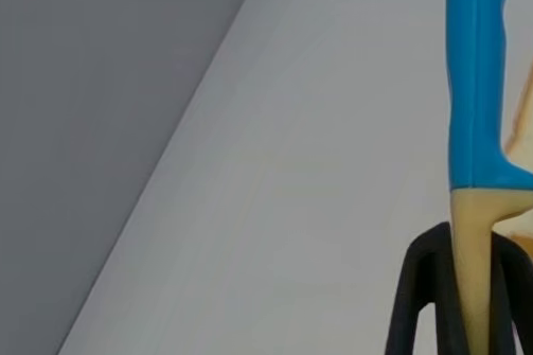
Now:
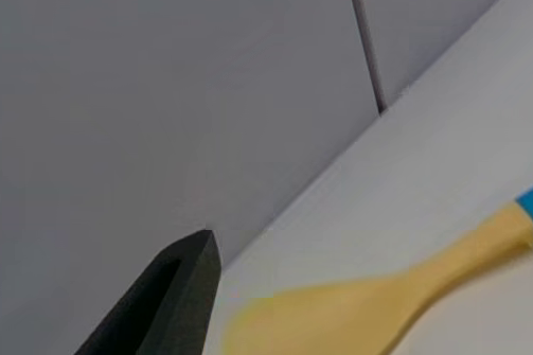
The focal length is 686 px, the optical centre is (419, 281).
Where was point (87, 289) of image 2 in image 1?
[72, 183]
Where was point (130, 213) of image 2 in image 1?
[84, 116]
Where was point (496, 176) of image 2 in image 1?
[358, 15]
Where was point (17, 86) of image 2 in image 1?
out of view
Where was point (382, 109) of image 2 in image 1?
out of view
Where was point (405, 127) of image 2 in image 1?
out of view
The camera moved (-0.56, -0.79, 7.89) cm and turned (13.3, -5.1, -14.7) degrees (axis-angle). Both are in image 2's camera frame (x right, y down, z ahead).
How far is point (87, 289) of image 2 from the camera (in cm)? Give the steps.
Match in image 1: (72, 183)
Lens distortion: small
Corrected for the turn = (72, 183) rotated by (-13.3, 5.1, 14.7) degrees = (165, 270)
Disparity in x = 165 - 87 = 78 px
Pixels from centre = 165 - 419 = -254 px
Depth = (focal length · move right - pixels from centre · move ahead) / disparity = (686 · (-0.56) - (-254) · 7.89) / 78 = (-384.16 - (-2004.06)) / 78 = 1619.9 / 78 = 20.8 cm
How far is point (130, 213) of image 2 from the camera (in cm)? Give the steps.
Match in image 1: (84, 116)
Lens distortion: small
Corrected for the turn = (84, 116) rotated by (-13.3, 5.1, 14.7) degrees = (196, 214)
Disparity in x = 196 - 130 = 66 px
Pixels from centre = 196 - 419 = -223 px
Depth = (focal length · move right - pixels from centre · move ahead) / disparity = (686 · (-0.56) - (-223) · 7.89) / 66 = (-384.16 - (-1759.47)) / 66 = 1375.31 / 66 = 20.8 cm
